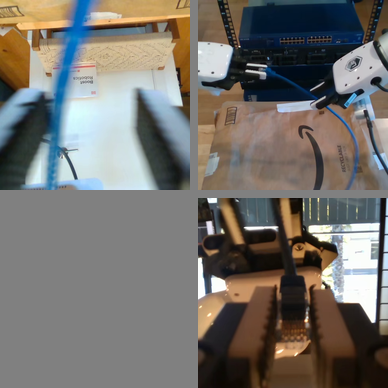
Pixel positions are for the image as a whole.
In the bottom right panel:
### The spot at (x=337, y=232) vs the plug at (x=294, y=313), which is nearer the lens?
The plug at (x=294, y=313).

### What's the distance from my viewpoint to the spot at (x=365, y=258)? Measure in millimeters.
2500 millimeters.

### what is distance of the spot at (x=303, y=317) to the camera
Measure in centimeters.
10.2 centimeters.

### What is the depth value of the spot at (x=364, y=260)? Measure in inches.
98.8 inches.

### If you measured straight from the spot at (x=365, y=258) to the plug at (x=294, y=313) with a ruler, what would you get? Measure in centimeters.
254.0 centimeters.

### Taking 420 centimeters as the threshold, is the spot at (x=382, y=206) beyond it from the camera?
No.

